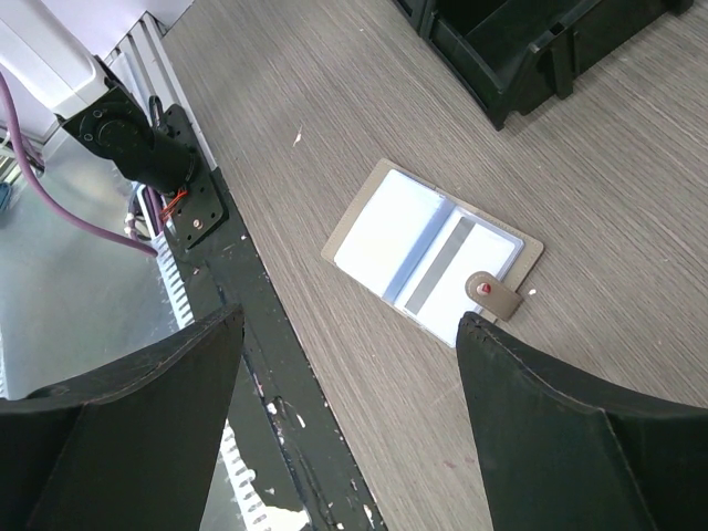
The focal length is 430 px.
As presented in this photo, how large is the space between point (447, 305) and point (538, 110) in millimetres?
168

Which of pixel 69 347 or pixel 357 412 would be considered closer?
pixel 357 412

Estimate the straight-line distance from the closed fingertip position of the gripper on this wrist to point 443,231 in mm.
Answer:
209

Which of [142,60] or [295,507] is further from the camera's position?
[142,60]

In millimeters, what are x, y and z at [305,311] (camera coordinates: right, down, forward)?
(-46, 43, 401)

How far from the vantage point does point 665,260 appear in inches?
10.88

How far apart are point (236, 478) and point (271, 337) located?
133 millimetres

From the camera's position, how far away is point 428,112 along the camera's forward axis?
38.2cm

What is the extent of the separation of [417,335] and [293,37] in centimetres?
36.2

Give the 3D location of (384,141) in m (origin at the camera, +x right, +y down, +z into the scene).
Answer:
(0.026, -0.114, 0.398)

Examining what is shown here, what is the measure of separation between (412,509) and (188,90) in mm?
539

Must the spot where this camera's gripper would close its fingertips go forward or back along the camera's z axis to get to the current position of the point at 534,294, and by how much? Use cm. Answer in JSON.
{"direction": "forward", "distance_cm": 16.0}

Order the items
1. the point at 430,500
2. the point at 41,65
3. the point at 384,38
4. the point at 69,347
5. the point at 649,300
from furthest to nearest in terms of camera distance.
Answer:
1. the point at 69,347
2. the point at 384,38
3. the point at 41,65
4. the point at 430,500
5. the point at 649,300

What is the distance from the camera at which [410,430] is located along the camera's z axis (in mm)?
333

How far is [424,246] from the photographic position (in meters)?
0.345

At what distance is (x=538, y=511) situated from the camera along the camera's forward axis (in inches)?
3.28

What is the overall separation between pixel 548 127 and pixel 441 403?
0.225 meters

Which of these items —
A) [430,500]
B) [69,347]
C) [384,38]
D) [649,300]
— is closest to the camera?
[649,300]

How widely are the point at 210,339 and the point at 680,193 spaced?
307 mm

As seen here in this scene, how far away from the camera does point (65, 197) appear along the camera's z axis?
2.139 ft

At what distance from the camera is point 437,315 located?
0.331 metres

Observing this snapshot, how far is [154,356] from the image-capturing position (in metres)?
0.096

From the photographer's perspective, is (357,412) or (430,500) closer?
(430,500)

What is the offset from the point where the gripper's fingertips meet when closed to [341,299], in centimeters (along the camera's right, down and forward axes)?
(-1.0, 1.2, 23.7)

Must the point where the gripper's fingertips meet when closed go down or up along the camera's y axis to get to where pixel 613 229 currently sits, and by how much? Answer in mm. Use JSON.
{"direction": "up", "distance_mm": 42}

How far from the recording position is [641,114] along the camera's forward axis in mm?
300

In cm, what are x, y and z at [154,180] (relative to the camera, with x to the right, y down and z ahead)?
(-22.0, -9.2, 47.1)
